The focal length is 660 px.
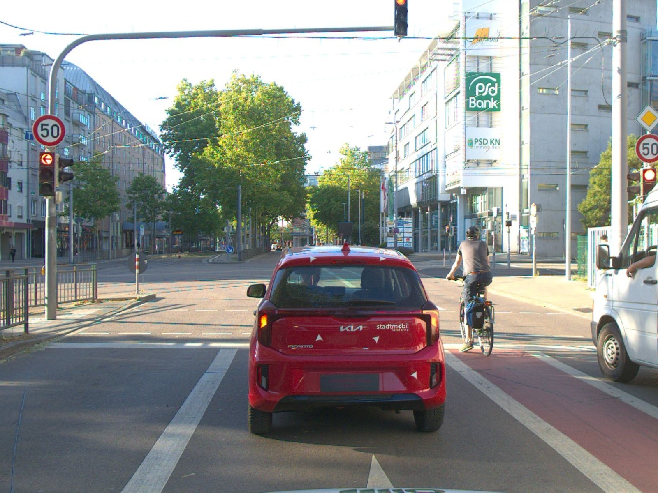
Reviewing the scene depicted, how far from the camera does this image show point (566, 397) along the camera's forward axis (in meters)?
6.75

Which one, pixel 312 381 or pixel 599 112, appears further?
pixel 599 112

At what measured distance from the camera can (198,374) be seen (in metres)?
7.86

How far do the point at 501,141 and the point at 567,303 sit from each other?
170 ft

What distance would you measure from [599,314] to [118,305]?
1129 centimetres

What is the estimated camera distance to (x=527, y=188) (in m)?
61.5

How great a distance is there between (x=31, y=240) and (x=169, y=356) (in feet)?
249

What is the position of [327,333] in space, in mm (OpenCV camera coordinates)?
(-8, 631, 5057)

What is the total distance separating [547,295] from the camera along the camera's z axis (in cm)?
1925

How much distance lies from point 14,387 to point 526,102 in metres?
62.8

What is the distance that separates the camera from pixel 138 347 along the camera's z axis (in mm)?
9829

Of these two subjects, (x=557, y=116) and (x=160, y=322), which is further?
(x=557, y=116)

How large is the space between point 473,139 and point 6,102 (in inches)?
2066

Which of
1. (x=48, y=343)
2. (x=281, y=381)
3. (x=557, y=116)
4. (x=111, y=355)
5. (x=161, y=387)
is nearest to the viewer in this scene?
(x=281, y=381)

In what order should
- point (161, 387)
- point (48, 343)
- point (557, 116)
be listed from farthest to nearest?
point (557, 116) > point (48, 343) > point (161, 387)

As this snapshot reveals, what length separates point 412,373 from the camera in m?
5.07

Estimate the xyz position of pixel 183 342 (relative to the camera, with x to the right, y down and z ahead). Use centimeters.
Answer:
(-225, 141, 1038)

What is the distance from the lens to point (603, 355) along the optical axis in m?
8.09

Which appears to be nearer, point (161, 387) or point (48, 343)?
point (161, 387)

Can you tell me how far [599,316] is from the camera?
27.2 feet

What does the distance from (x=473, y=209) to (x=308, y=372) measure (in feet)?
225

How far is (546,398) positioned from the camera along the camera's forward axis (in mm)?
6750

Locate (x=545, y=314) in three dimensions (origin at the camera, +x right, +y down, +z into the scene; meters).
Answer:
(5.06, 1.51, 15.35)
